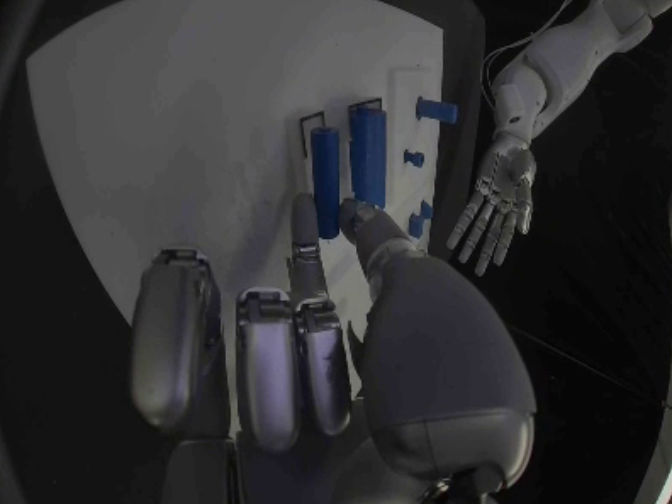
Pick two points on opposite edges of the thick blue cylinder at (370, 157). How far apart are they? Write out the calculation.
Real size ≈ 2.6 cm
Endpoints: (350, 157), (386, 157)
Apparent size = 386 - 350 = 36 px
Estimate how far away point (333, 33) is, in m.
0.127
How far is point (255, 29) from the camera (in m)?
0.090
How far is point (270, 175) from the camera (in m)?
0.129
